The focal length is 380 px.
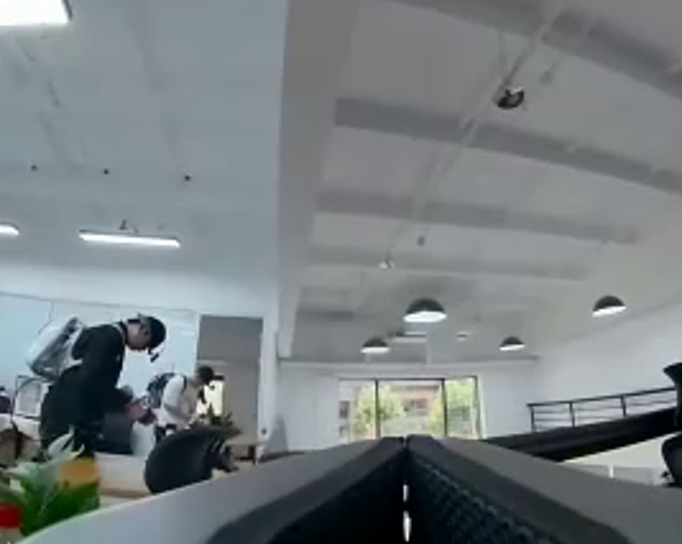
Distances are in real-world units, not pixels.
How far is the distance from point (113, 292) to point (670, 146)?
7517mm

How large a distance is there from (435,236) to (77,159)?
4.852 m

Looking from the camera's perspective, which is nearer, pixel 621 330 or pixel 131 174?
pixel 131 174

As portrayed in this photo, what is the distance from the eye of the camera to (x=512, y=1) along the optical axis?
2.208 meters

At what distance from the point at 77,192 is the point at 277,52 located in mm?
3710

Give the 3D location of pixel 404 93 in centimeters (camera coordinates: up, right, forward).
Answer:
(165.2, 55.4, 330.9)

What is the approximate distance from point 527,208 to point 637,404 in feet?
11.937

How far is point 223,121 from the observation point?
3703 millimetres

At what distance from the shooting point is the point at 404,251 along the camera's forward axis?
6074 mm

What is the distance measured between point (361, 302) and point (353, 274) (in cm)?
50.5

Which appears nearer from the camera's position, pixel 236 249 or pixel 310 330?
pixel 236 249

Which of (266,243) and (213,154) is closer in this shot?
(213,154)

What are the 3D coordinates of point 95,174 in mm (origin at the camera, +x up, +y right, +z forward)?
(1176, -3112, 4507)

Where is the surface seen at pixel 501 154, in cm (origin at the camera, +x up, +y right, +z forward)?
(126.7, 169.9, 377.7)

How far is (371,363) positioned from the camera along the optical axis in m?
6.262

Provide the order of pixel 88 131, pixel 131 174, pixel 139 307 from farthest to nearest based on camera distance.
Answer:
pixel 139 307, pixel 131 174, pixel 88 131

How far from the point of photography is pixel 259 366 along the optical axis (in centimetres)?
550.5

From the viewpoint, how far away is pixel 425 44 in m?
2.774

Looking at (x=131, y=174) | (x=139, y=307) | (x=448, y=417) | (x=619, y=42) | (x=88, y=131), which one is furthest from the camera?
(x=448, y=417)

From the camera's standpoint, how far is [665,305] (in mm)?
4831

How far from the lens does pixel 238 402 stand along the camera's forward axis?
5320mm

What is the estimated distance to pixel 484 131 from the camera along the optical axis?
3.685 metres

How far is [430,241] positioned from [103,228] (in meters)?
4.950
